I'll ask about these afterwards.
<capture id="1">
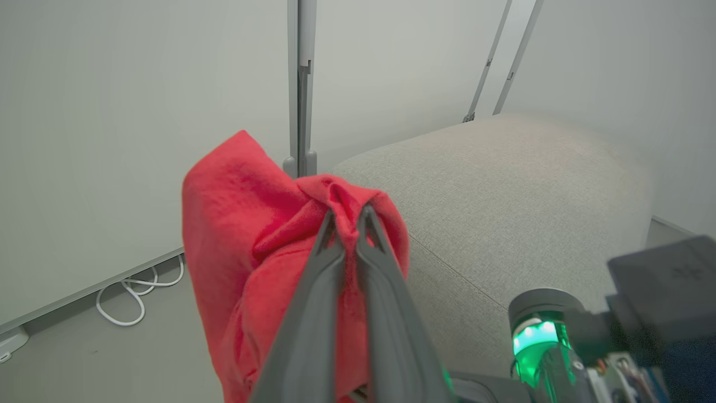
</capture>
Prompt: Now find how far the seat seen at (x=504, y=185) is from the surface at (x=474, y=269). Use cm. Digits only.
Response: 22.7

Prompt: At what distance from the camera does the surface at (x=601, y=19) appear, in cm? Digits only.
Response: 97.0

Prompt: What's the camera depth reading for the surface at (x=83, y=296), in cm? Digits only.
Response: 56.7

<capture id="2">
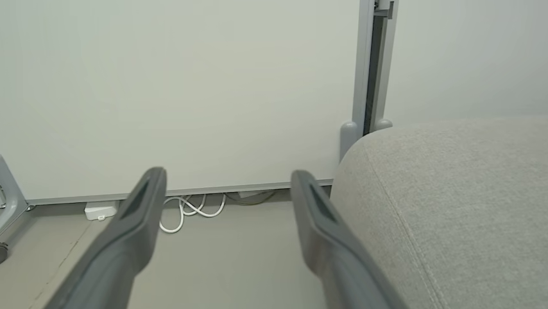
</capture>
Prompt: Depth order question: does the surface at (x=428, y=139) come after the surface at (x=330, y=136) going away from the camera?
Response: no

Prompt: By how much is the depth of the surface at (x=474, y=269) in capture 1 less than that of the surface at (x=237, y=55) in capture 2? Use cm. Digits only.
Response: 30.8

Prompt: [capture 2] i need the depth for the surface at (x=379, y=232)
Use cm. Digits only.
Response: 35.0

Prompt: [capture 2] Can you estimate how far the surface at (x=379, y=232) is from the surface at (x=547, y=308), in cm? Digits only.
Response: 14.8

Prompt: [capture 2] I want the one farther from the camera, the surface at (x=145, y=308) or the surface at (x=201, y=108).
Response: surface at (x=201, y=108)

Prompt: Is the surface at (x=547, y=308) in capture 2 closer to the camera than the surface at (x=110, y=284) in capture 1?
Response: yes

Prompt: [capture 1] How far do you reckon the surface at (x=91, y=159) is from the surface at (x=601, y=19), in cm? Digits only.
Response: 159.7

